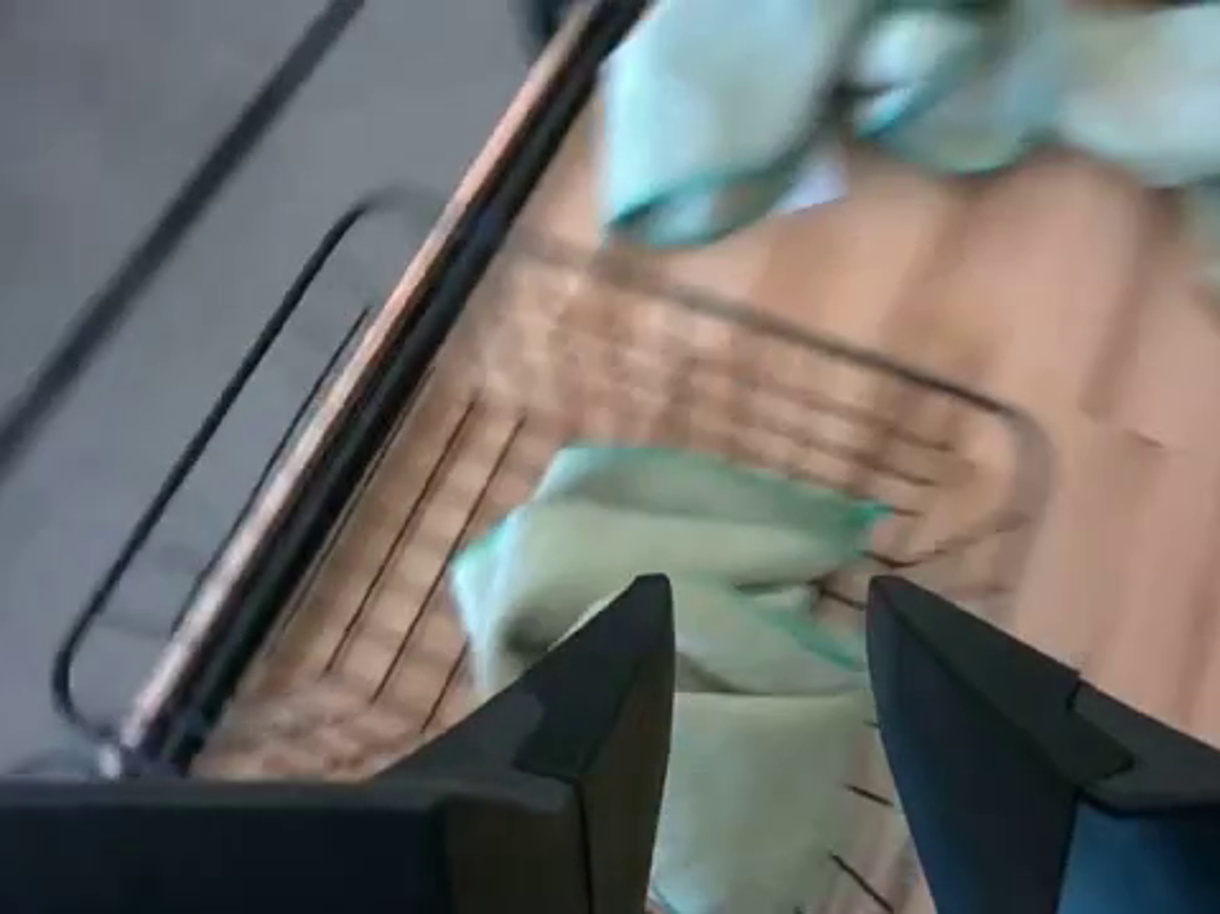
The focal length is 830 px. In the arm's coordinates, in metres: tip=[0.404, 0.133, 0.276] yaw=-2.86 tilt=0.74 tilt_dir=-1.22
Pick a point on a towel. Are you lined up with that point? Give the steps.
Towel: at (716, 513)
Going straight down, the gripper lands at: (767, 733)
Gap right in the picture ≈ -0.018 m
Gap up in the picture ≈ 0.098 m
Picture right, in the arm's axes = (cos(yaw), sin(yaw)) = (cos(-2.86), sin(-2.86)) = (-0.961, -0.278)
Picture up, in the arm's axes = (-sin(yaw), cos(yaw)) = (0.278, -0.961)
Move = gap right × picture right + gap up × picture up = -0.018 × (-0.961, -0.278) + 0.098 × (0.278, -0.961) = (0.045, -0.089) m
New position = tip + move = (0.404, 0.133) + (0.045, -0.089) = (0.449, 0.044) m
Length of the move = √(0.045² + (-0.089)²) = 0.100 m
Lined up (within 0.02 m)? 0.100 ≥ 0.02, so no
